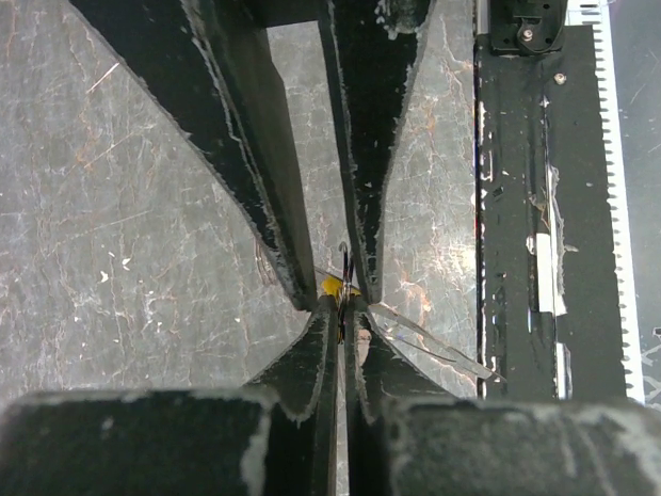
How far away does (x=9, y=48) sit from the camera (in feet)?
1.754

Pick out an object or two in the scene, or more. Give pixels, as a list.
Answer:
- keyring (347,269)

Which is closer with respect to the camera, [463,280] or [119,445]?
[119,445]

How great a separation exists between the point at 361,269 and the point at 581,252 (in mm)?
349

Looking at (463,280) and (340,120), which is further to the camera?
(463,280)

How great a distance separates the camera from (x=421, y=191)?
42.7cm

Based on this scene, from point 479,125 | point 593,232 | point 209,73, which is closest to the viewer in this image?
point 209,73

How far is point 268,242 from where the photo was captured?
107 mm

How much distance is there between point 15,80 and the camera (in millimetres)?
522

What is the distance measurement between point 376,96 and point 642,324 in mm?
393

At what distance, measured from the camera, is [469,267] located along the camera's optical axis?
0.404 metres

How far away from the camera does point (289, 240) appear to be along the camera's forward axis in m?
0.108

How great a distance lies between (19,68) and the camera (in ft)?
1.722

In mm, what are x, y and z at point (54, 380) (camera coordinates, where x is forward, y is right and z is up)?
(430, -252, -121)

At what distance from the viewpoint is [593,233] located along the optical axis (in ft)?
1.292

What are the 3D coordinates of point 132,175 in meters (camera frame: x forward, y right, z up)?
(0.472, -0.199, 0.073)

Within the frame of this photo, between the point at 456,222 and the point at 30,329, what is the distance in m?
0.413

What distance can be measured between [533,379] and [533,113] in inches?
9.65
